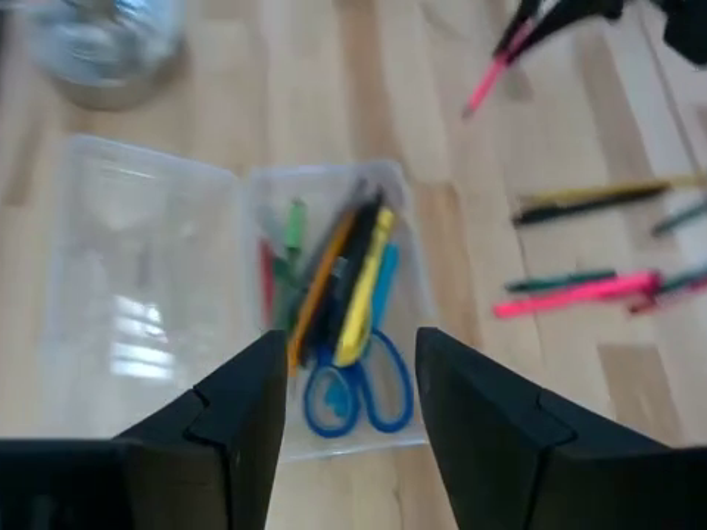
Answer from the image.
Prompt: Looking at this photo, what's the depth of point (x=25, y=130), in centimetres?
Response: Around 39.4 cm.

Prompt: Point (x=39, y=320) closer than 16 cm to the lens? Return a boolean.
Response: false

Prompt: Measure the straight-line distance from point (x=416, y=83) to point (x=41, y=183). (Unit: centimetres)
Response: I get 34.2 cm.

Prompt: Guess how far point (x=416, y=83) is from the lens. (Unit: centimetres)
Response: Its depth is about 45.0 cm.

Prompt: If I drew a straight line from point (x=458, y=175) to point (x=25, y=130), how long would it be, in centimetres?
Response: Somewhere around 38.1 cm.

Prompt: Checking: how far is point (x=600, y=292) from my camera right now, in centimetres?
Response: Somewhere near 38.7 cm.

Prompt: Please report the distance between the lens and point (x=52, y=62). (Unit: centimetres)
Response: Estimated at 38.3 cm.

